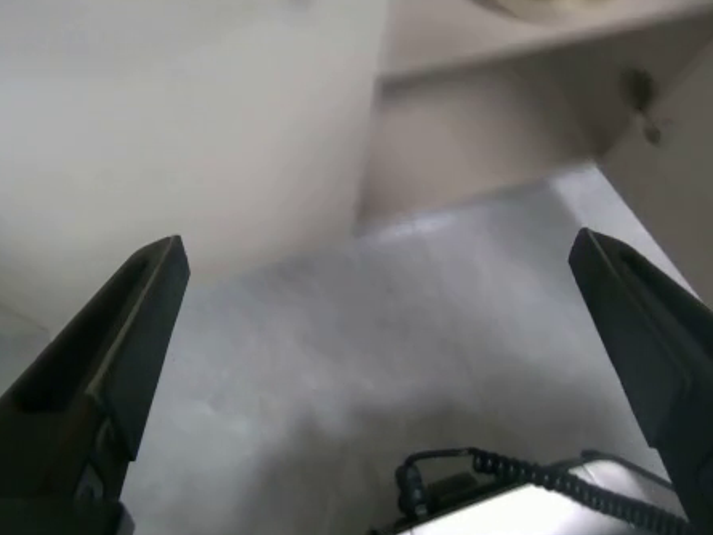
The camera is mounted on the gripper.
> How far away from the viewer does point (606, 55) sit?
About 27.7 in.
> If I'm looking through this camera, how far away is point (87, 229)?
About 18.0 in.
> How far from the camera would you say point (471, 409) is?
About 29.3 in.
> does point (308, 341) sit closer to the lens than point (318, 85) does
Nope.
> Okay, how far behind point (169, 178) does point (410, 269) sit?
About 14.7 in.
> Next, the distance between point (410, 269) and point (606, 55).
About 15.4 in.
